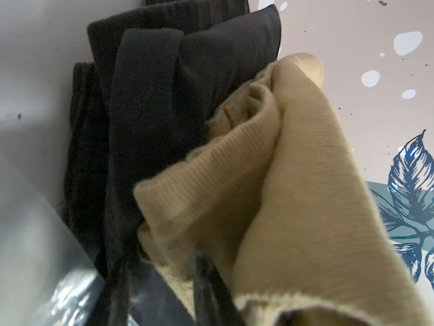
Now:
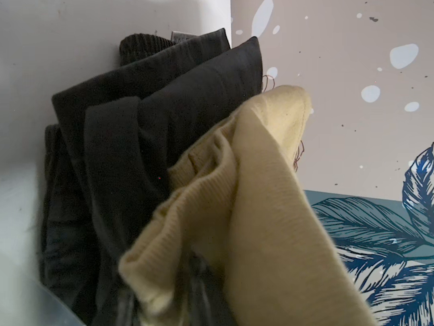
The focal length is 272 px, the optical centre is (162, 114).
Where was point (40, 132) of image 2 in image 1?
[68, 69]
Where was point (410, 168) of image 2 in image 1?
[399, 154]
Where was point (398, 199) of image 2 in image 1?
[384, 182]
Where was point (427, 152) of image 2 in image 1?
[417, 139]
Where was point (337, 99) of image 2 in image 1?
[337, 82]
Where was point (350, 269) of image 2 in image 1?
hidden
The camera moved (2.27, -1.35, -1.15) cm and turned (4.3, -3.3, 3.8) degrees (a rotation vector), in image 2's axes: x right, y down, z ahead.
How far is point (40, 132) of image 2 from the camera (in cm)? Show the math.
Match in image 1: (68, 69)
Lens distortion: small
With the camera's turn undone = (68, 69) rotated by (-4.3, 3.3, -3.8) degrees = (84, 96)
Parallax in x = 84 - 40 = 44 px
Pixels from centre = 84 - 162 = -78 px
Depth = (focal length × move right - pixels from centre × move ahead) / parallax = (272 × 2.27 - (-78) × (-1.15)) / 44 = (617.44 - 89.7) / 44 = 527.74 / 44 = 12.0 cm
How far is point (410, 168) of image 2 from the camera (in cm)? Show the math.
Match in image 1: (399, 154)
Lens distortion: small
With the camera's turn undone = (399, 154) rotated by (-4.3, 3.3, -3.8) degrees = (434, 160)
Parallax in x = 434 - 410 = 24 px
Pixels from centre = 434 - 162 = 272 px
Depth = (focal length × move right - pixels from centre × move ahead) / parallax = (272 × 2.27 - 272 × (-1.15)) / 24 = (617.44 - (-312.8)) / 24 = 930.24 / 24 = 38.8 cm
